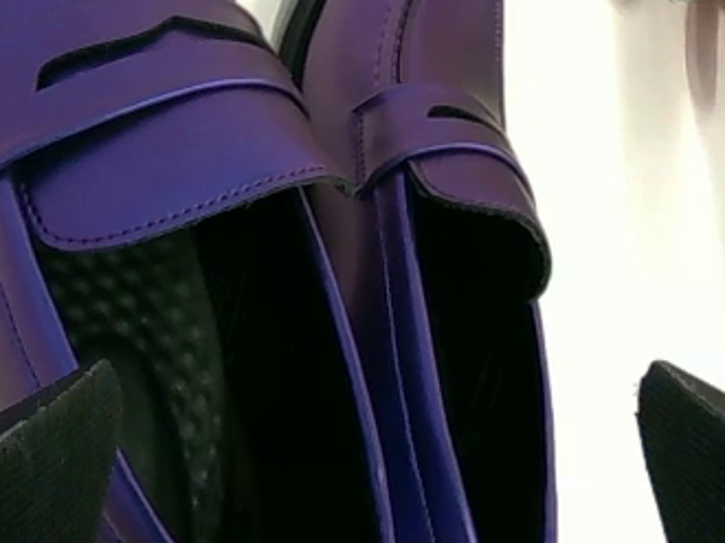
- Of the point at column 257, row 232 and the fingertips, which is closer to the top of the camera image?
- The point at column 257, row 232
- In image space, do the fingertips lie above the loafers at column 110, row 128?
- No
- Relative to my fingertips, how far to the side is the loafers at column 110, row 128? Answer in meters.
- Left by 0.058 m
